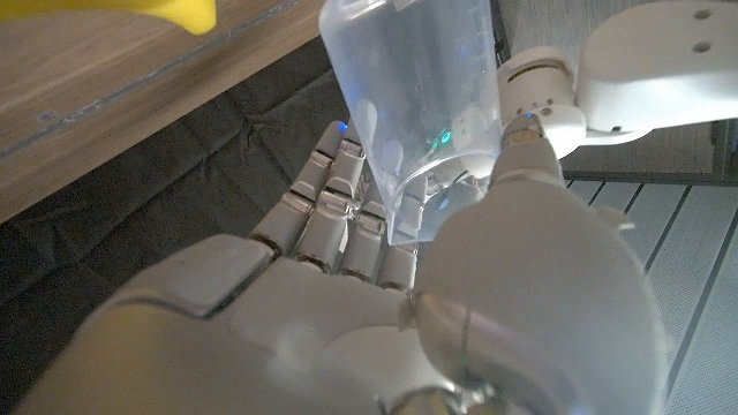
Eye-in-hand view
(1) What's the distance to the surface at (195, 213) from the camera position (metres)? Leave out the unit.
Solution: 0.545
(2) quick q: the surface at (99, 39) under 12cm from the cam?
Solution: No.
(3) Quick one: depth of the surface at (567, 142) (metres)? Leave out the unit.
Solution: 0.223
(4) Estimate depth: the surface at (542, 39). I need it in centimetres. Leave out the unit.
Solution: 162.8
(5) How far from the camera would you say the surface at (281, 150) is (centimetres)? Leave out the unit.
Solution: 60.7
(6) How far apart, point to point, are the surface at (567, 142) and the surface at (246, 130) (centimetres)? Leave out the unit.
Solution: 57.7
